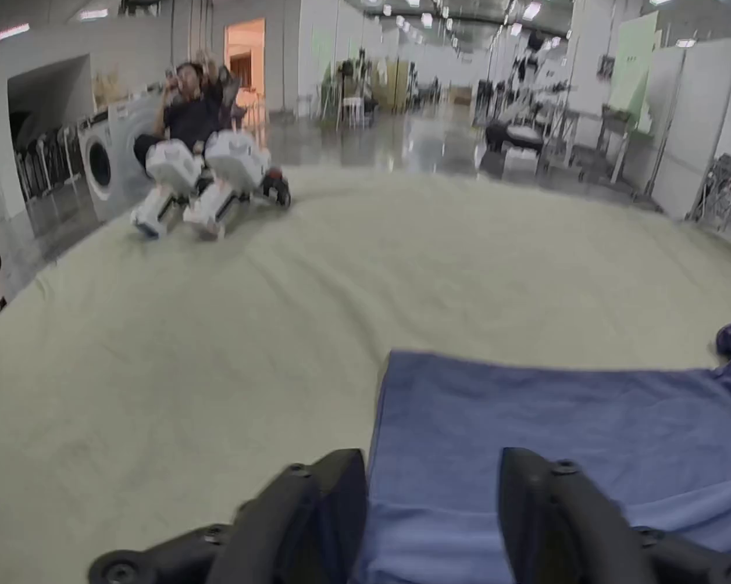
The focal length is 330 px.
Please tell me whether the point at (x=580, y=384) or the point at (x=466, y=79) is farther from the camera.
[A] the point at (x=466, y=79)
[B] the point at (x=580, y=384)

[A]

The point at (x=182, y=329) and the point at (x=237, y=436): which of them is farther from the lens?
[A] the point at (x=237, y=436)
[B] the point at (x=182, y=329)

[B]

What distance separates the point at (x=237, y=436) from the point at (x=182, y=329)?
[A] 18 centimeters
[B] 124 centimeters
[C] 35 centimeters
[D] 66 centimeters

[A]

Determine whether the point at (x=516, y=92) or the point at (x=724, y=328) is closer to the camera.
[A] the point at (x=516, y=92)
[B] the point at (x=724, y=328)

[B]

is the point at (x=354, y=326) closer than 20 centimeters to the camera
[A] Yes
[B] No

[B]

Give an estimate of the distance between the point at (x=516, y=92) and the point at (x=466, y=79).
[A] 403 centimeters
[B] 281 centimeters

[B]

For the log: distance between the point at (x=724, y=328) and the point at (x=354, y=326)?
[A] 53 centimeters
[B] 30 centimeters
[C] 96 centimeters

[A]

